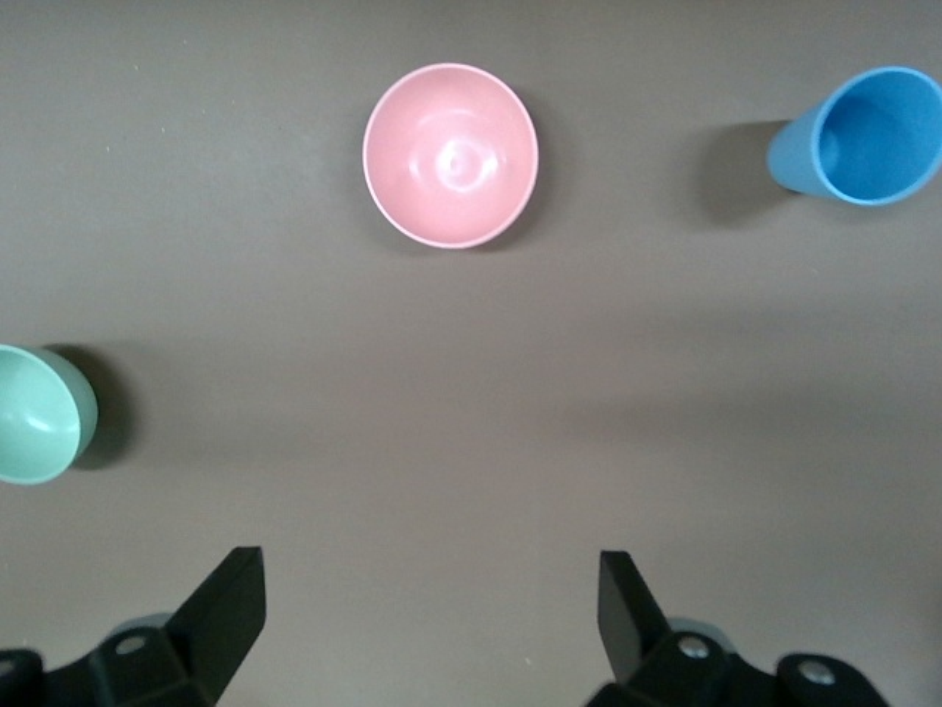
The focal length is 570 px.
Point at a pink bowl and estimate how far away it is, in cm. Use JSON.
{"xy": [449, 143], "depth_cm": 47.3}
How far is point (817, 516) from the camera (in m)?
0.533
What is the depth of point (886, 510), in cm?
52.5
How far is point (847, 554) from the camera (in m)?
0.539
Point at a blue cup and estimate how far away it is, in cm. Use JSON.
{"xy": [864, 148], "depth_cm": 42.7}
